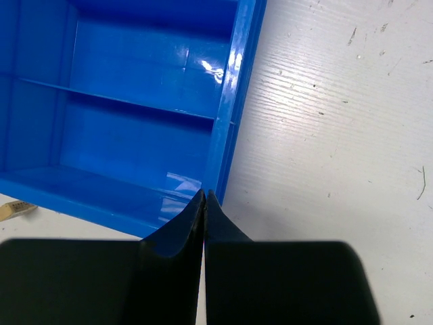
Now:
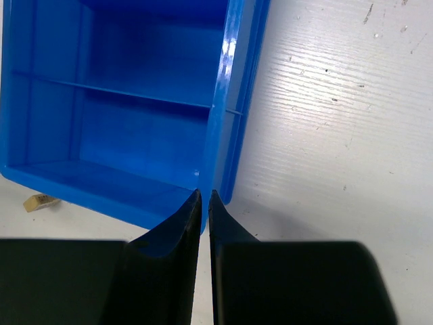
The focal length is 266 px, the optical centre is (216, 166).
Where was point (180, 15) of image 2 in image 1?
[173, 23]
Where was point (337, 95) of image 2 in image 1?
[324, 109]
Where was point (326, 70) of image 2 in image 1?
[314, 86]
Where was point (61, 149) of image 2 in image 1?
[41, 155]
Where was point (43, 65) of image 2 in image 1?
[26, 65]
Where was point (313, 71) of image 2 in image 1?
[302, 86]
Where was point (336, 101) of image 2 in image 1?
[322, 114]
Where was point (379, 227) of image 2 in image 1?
[359, 231]
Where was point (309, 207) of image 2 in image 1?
[296, 213]
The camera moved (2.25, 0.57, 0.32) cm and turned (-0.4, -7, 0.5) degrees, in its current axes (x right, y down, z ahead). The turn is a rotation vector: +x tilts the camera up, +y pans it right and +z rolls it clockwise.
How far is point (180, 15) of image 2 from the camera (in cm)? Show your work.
In image 1: (173, 23)
Lens distortion: small
Corrected for the turn = (173, 23) rotated by (0.4, 7, -0.5) degrees = (205, 23)
Shift in x = 205 - 180 = 25 px
Pixels from centre = 205 - 216 = -11 px
Depth = (focal length · move right - pixels from centre · move ahead) / shift = (266 · 2.25 - (-11) · 0.32) / 25 = (598.5 - (-3.52)) / 25 = 602.02 / 25 = 24.1 cm
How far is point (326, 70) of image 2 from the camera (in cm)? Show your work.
In image 1: (314, 86)
Lens distortion: small
Corrected for the turn = (314, 86) rotated by (0.4, 7, -0.5) degrees = (352, 78)
Shift in x = 352 - 326 = 26 px
Pixels from centre = 352 - 216 = 136 px
Depth = (focal length · move right - pixels from centre · move ahead) / shift = (266 · 2.25 - 136 · 0.32) / 26 = (598.5 - 43.52) / 26 = 554.98 / 26 = 21.3 cm
